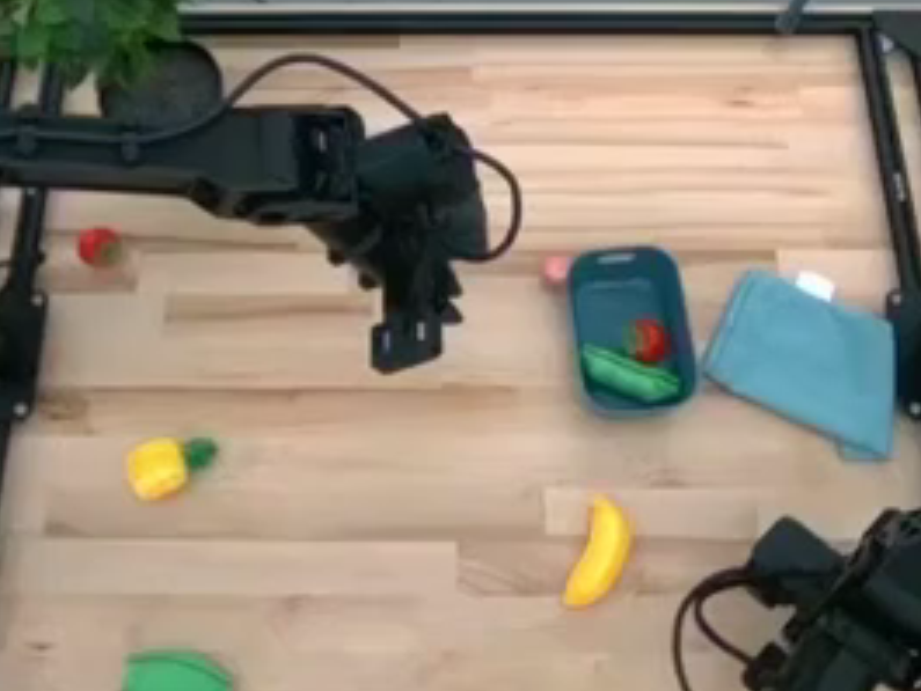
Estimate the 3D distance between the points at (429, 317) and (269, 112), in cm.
19.6
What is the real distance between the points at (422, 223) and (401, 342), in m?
0.09
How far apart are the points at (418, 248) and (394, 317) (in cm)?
5.5
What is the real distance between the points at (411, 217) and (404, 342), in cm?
9.3
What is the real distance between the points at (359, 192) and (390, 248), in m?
0.09
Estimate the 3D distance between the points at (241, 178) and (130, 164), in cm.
6.9
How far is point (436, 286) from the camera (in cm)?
85.6
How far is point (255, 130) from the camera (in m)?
0.73
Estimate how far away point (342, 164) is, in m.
0.74
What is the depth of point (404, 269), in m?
0.84
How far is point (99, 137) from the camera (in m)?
0.69
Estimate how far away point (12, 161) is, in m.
0.66
